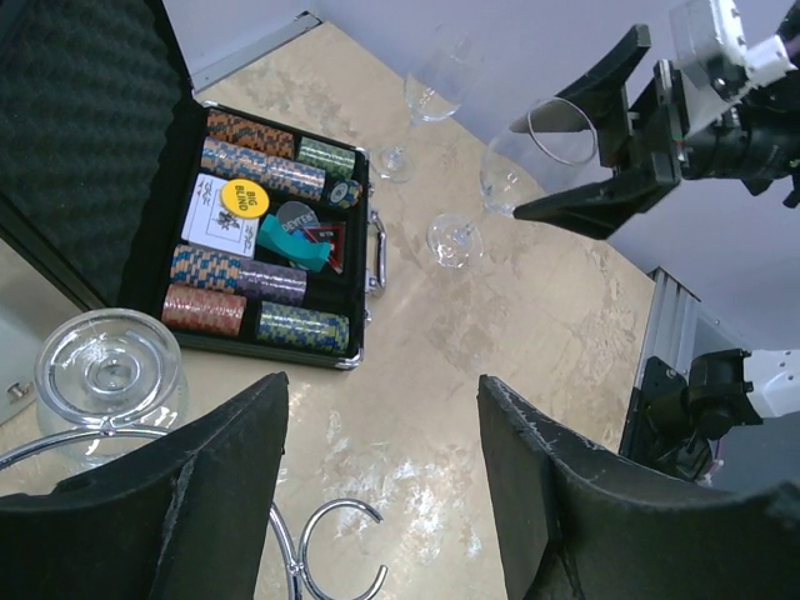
Question: What's the approach distance from the fingertips to the poker chip case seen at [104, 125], in inches?
Answer: Approximately 11 inches.

Question: By how much, and which way, is the poker chip case off to the side of the gripper, in inches?
Answer: Left by 9 inches.

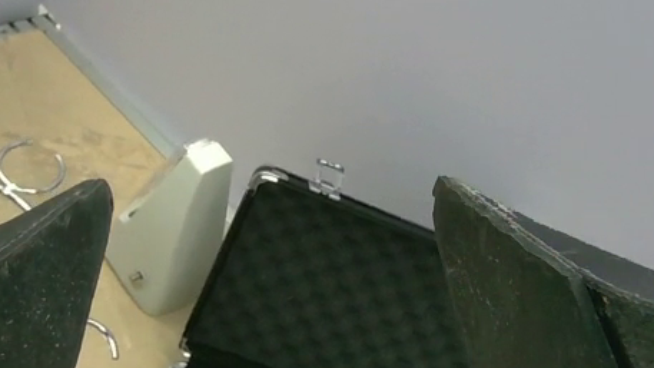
Question: What's the approach distance from the fingertips to the poker chip case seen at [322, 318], in inches?
Answer: Approximately 5 inches.

Question: By how much, and which way, is the poker chip case off to the side of the gripper, in inches?
Answer: Right by 2 inches.

